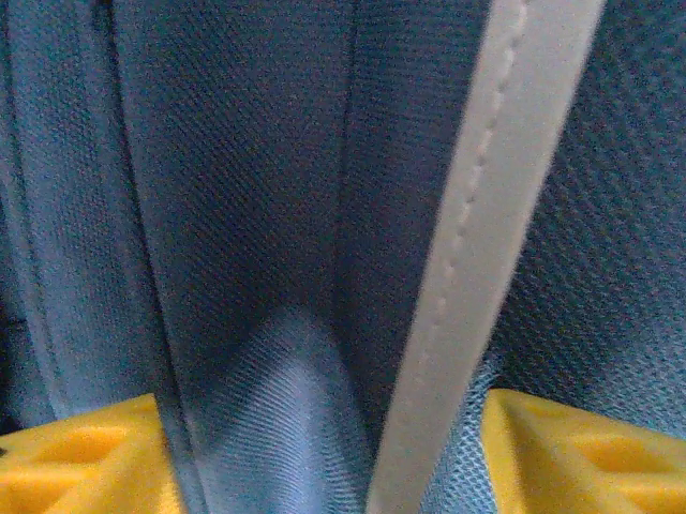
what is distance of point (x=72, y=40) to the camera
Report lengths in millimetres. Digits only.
90
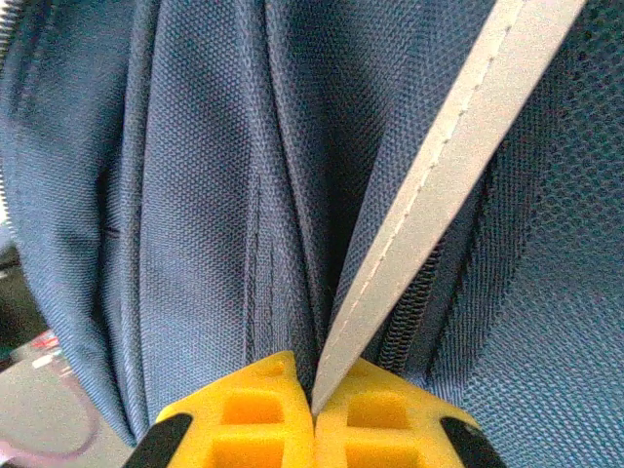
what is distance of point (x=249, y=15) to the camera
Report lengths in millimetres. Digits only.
77
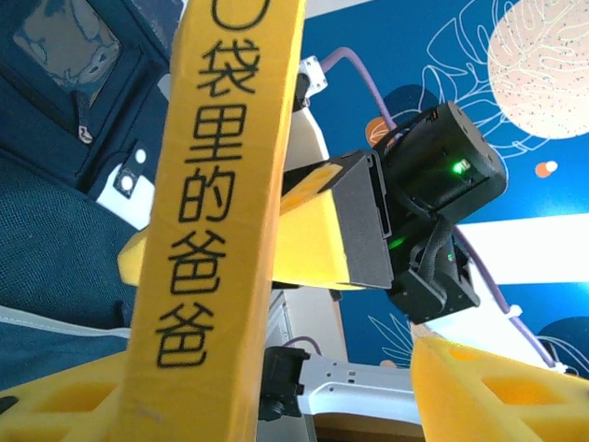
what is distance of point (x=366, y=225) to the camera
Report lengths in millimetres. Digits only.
144
